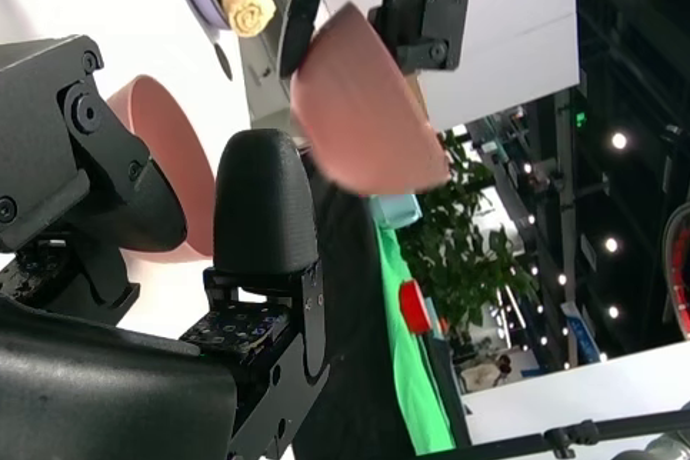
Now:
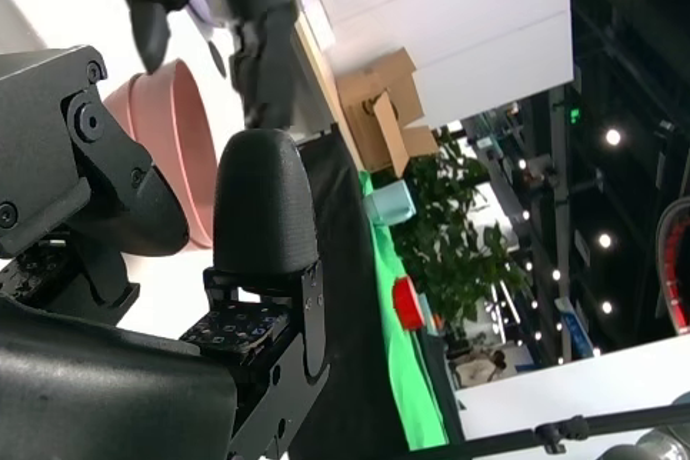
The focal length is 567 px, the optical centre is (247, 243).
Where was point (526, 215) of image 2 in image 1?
[531, 219]
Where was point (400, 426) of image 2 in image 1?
[406, 430]
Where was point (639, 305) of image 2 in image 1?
[646, 309]
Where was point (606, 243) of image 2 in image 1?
[612, 247]
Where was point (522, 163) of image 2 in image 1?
[527, 167]
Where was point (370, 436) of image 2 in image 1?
[376, 440]
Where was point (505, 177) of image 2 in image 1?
[510, 181]
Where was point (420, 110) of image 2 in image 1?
[425, 114]
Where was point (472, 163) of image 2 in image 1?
[477, 167]
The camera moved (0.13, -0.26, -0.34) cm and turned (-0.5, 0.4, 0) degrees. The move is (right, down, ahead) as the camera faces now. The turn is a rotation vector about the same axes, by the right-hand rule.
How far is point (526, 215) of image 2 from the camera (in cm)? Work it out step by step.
In image 1: (531, 219)
Lens distortion: small
With the camera's turn undone = (531, 219) rotated by (0.5, -0.4, 0) degrees = (526, 214)
Parallax in y = 214 - 215 = -1 px, too small to triangulate
Depth: about 428.7 cm
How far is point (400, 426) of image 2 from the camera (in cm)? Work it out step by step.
In image 1: (406, 430)
Lens distortion: small
With the camera's turn undone = (406, 430) rotated by (0.5, -0.4, 0) degrees = (401, 424)
Parallax in y = 424 - 426 = -2 px, too small to triangulate
Depth: about 89.2 cm
